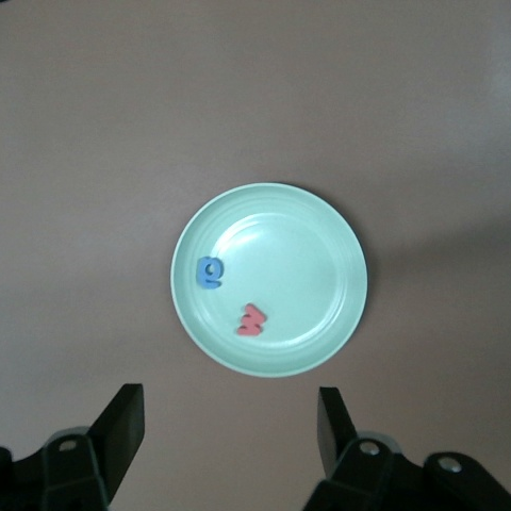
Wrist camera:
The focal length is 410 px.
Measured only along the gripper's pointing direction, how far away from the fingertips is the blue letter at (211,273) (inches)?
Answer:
About 11 inches, forward only.
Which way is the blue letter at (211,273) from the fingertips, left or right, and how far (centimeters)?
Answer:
It's 4 centimeters left.
